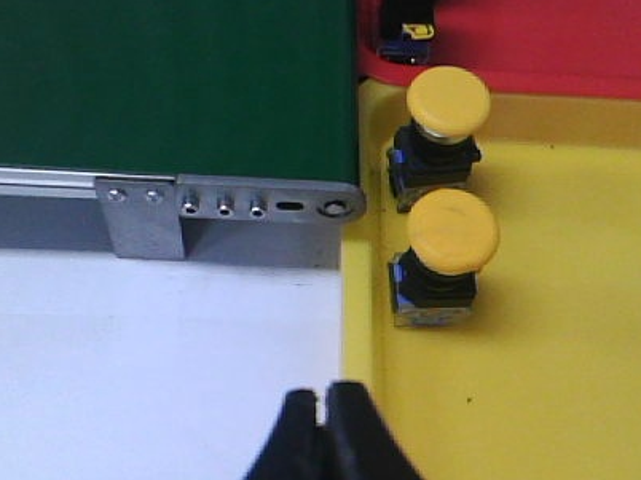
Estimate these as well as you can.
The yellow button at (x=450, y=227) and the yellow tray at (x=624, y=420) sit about 0.13 metres from each other.
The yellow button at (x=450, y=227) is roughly 0.04 metres across.
